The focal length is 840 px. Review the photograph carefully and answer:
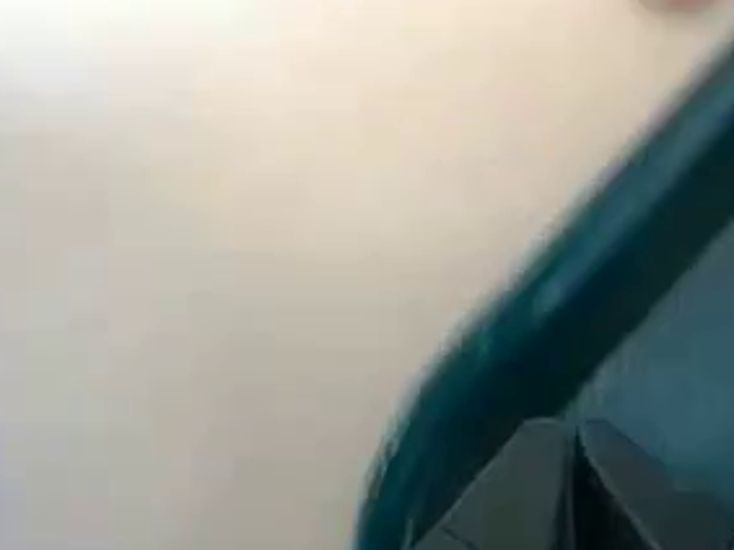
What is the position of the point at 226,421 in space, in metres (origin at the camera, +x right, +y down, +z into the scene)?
(-0.031, 0.033, 0.196)

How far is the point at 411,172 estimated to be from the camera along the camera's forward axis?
0.648ft

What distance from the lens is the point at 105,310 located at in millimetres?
207

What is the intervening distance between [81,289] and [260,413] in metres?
0.053

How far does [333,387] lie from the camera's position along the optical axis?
192 mm

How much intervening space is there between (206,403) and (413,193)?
0.067 m

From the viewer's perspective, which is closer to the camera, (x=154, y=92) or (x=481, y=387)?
(x=481, y=387)

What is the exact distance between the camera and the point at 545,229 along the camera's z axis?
0.188m

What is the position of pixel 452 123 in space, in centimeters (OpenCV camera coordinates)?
(2.0, -3.5, 19.8)

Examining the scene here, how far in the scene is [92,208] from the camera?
0.697 ft

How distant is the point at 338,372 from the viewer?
19.2 centimetres

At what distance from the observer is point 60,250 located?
0.212 meters

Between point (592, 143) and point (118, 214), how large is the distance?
0.113m

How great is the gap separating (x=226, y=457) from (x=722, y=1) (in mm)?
155

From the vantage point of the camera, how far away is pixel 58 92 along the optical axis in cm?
22.0

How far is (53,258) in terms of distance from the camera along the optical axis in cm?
21.2

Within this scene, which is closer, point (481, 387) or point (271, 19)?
point (481, 387)

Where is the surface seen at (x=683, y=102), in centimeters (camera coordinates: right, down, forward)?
(6.7, -3.7, 17.2)

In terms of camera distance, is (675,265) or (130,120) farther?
(130,120)

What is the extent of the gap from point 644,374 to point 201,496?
0.102 m

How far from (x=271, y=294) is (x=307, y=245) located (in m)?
0.014
